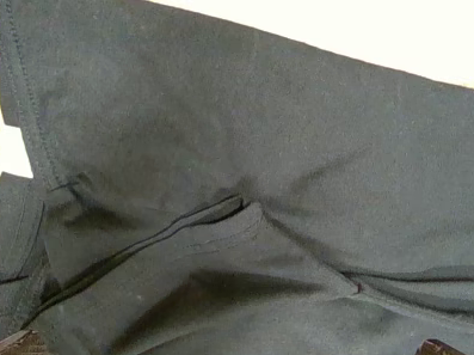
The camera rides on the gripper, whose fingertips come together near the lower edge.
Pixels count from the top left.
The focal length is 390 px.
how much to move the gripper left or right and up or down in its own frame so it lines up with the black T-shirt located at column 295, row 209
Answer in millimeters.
40 millimeters to the right / 32 millimeters down
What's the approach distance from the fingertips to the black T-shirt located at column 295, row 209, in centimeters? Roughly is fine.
15 centimeters
